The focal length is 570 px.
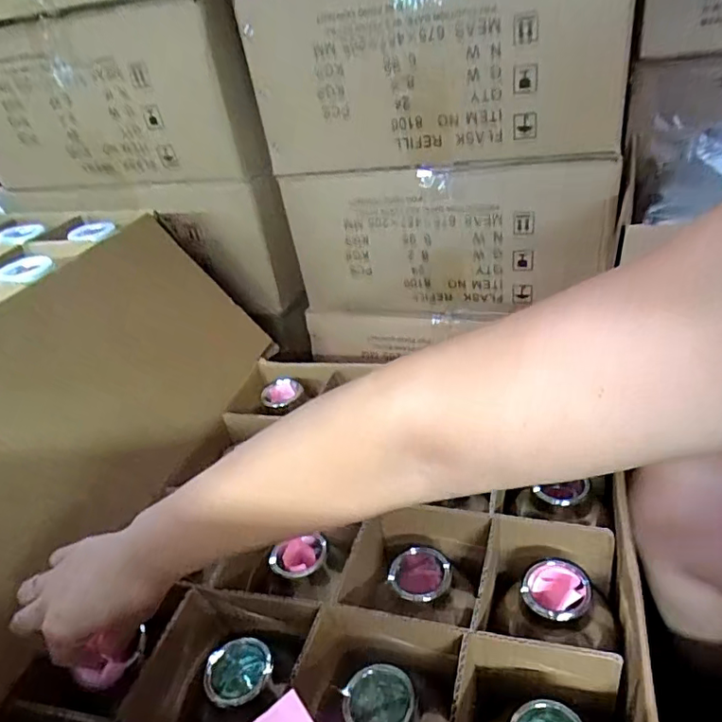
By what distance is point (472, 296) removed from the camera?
811mm

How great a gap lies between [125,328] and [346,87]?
398 mm

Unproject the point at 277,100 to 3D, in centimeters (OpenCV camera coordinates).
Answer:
(-10.6, -33.9, 78.1)

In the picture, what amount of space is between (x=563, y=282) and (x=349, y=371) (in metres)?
0.321

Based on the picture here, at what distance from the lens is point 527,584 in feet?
1.469

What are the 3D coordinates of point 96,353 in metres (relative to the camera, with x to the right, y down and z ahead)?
(-0.291, -0.007, 0.657)

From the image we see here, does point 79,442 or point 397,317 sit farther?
point 397,317

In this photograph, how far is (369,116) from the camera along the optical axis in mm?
746

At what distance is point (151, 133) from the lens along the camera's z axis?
831 millimetres

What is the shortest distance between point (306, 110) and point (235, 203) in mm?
176

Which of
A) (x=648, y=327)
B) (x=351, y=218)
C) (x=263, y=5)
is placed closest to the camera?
(x=648, y=327)

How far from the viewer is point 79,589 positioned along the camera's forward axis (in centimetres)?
38.3

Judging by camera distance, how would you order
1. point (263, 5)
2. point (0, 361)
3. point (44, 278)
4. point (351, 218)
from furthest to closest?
point (351, 218) > point (263, 5) > point (44, 278) > point (0, 361)

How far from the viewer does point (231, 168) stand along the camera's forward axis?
0.831 meters

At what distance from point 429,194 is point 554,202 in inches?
6.47

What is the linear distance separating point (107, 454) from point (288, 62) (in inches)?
20.16

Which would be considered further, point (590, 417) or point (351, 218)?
point (351, 218)

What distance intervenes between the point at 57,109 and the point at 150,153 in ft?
0.479

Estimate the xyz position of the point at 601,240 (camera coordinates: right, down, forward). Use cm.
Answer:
(31.2, -15.5, 72.8)

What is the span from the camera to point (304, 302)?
0.949 meters

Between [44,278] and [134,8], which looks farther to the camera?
[134,8]

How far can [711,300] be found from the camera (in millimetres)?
194

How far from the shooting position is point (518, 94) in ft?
2.212
